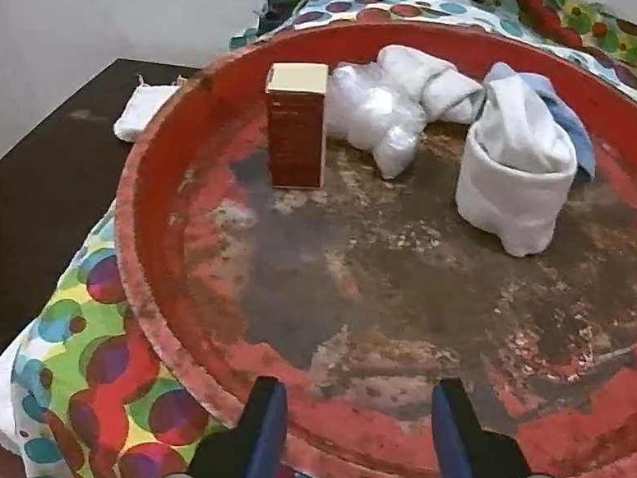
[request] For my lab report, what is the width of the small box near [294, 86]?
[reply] 28 millimetres.
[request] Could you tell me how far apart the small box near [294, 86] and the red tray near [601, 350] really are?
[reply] 189 millimetres.
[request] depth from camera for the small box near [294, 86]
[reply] 225 millimetres.
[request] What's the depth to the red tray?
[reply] 214 millimetres.
